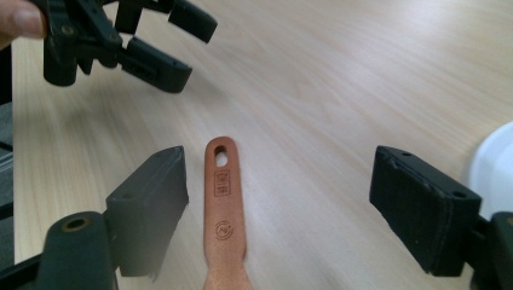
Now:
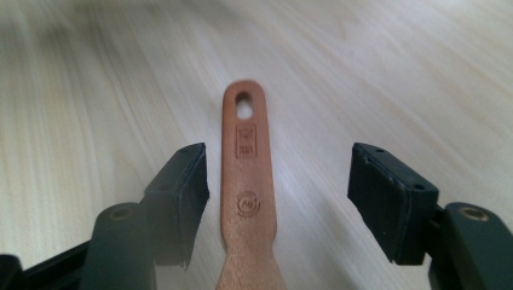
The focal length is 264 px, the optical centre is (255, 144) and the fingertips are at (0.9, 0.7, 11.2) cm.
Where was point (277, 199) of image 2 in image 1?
[247, 225]
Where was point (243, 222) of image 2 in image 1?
[220, 244]
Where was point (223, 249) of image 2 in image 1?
[206, 265]
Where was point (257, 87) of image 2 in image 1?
[230, 141]
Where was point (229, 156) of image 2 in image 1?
[209, 195]
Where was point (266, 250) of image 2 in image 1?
[238, 263]
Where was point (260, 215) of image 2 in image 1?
[233, 237]
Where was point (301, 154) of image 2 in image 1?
[266, 189]
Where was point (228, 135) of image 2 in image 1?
[208, 180]
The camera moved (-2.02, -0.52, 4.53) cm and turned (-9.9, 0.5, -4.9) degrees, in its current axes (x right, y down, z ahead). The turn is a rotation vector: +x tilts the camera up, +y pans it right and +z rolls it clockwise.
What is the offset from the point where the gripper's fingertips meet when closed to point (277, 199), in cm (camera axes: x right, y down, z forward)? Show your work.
Same point in image 1: (247, 225)
Lens distortion: small
Without the rotation = (247, 225) rotated by (9.9, -0.5, 4.9) degrees = (240, 176)
Shift in x = 240 - 277 = -37 px
Pixels from centre = 240 - 255 = -15 px
Depth = (focal length * move right - pixels from centre * move ahead) / shift = (264 * (-2.02) - (-15) * 4.53) / (-37) = (-533.28 - (-67.95)) / (-37) = -465.33 / (-37) = 12.6 cm
Right of the camera = (x - centre x) * depth / focal length = (277 - 255) * 12.6 / 264 = 1.1 cm
Down from the camera = (y - centre y) * depth / focal length = (199 - 144) * 12.6 / 264 = 2.6 cm
From the fingertips = (right, down, depth) - fingertips = (1.1, 2.6, 12.6) - (0.9, 0.7, 11.2) = (0.2, 1.9, 1.4) cm
Is that point where the fingertips would close? no
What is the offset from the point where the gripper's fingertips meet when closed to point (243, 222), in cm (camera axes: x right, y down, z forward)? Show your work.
Same point in image 1: (220, 244)
Lens distortion: small
Without the rotation = (220, 244) rotated by (9.9, -0.5, 4.9) degrees = (213, 191)
Shift in y = 191 - 222 = -31 px
Pixels from centre = 191 - 144 = 47 px
Depth = (focal length * move down - pixels from centre * move ahead) / shift = (264 * (-0.52) - 47 * 4.53) / (-31) = (-137.28 - 212.91) / (-31) = -350.19 / (-31) = 11.3 cm
Right of the camera = (x - centre x) * depth / focal length = (243 - 255) * 11.3 / 264 = -0.5 cm
Down from the camera = (y - centre y) * depth / focal length = (222 - 144) * 11.3 / 264 = 3.3 cm
From the fingertips = (right, down, depth) - fingertips = (-0.5, 3.3, 11.3) - (0.9, 0.7, 11.2) = (-1.4, 2.6, 0.1) cm
Is that point where the fingertips would close? no
